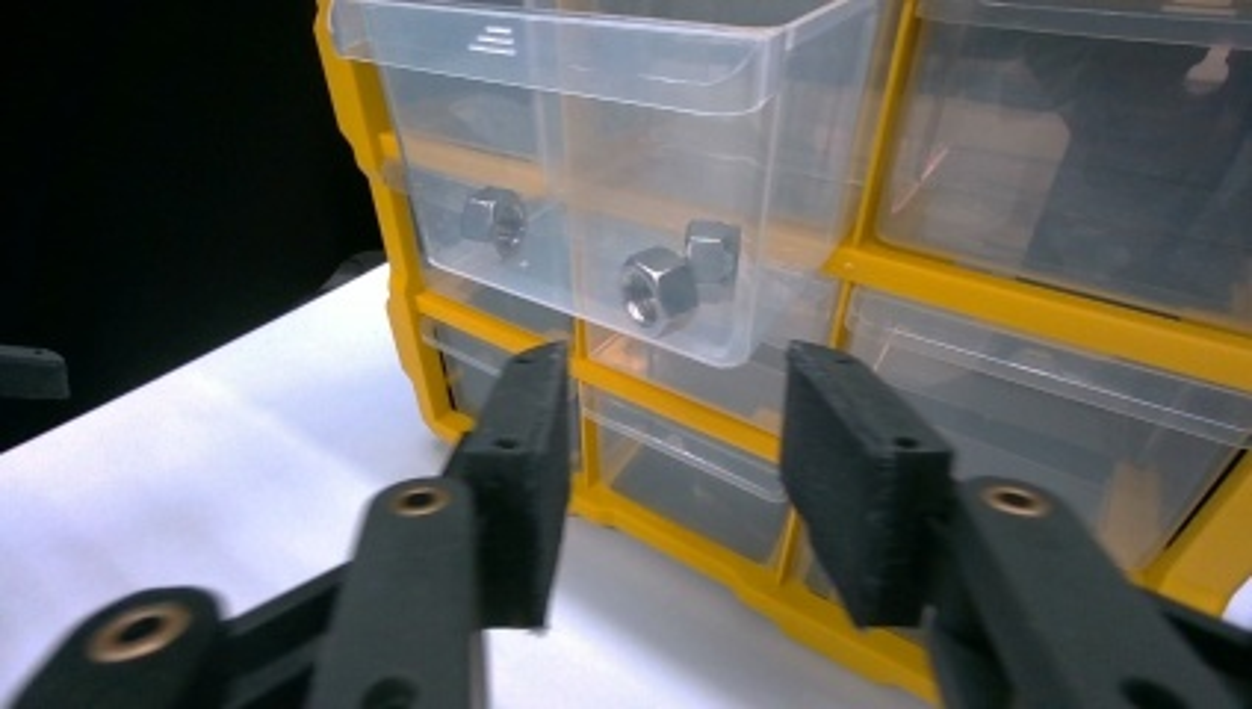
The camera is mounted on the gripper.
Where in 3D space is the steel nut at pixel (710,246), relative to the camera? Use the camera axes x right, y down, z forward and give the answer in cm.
(2.0, -2.5, 14.9)

